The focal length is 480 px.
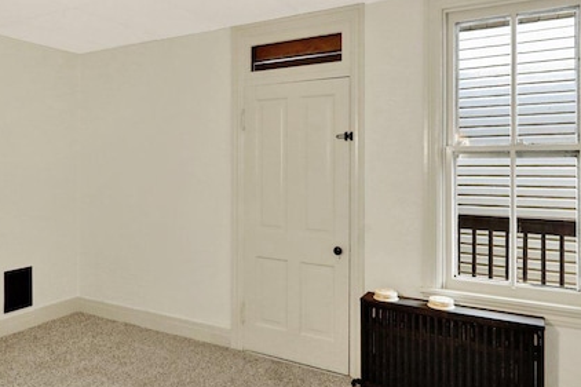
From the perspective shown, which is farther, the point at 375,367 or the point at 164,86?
the point at 164,86

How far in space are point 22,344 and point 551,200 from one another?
12.7 feet

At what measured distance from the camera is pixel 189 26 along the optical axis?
369 cm

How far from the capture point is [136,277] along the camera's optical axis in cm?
425

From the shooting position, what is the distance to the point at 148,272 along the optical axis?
419 centimetres

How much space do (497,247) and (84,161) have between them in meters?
3.60

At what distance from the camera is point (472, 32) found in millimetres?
3088

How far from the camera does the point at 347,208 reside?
3.39 meters

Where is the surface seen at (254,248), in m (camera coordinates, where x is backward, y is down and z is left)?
(-3.72, 0.43, 0.29)

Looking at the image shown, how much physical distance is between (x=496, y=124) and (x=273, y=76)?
153 centimetres

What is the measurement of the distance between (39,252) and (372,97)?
3.19 meters

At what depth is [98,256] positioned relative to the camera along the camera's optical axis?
14.6ft

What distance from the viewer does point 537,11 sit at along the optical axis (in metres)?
2.92

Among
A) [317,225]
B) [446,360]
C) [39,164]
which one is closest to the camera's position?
[446,360]

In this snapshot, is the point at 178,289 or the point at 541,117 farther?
the point at 178,289

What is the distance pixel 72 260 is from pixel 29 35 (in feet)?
6.96

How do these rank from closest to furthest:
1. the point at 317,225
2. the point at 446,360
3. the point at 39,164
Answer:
the point at 446,360 → the point at 317,225 → the point at 39,164

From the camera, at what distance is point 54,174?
168 inches

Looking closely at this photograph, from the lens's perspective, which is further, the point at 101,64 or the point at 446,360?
the point at 101,64

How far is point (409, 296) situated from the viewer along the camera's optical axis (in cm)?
322

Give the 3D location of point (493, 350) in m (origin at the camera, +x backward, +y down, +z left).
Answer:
(-2.83, 0.86, -1.10)

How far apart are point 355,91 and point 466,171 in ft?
2.83

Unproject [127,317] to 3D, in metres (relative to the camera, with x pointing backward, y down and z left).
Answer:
(-4.29, 1.14, 1.50)
